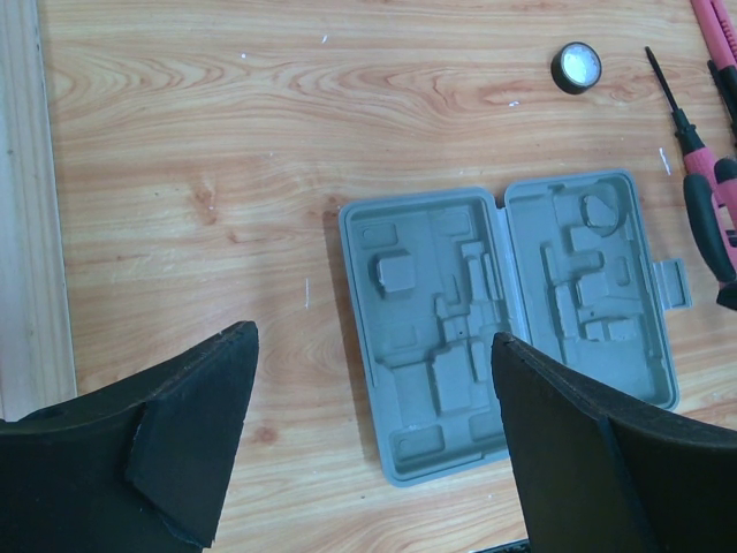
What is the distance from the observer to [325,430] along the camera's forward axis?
325mm

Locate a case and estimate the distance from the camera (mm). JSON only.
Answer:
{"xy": [403, 398], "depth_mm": 325}

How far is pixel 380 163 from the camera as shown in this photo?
0.35 metres

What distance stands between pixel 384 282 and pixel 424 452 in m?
0.13

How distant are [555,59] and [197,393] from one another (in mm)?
411

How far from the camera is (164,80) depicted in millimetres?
323

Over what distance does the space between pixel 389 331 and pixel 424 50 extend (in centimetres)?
23.2

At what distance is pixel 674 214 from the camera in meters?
0.41

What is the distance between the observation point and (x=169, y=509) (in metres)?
0.09

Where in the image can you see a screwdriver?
[691,167]

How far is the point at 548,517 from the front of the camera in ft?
0.32

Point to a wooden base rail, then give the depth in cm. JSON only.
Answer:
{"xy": [23, 207], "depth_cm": 25.7}

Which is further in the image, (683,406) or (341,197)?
(683,406)

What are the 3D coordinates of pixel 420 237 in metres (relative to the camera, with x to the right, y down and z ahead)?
(0.034, -0.032, 0.342)

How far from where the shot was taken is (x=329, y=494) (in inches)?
12.67

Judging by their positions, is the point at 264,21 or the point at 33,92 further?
the point at 264,21

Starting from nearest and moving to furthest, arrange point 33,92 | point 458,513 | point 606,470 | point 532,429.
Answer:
point 606,470 → point 532,429 → point 33,92 → point 458,513

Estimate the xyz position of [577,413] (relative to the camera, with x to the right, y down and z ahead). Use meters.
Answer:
(0.038, 0.025, 0.084)

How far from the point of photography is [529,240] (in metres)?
0.36
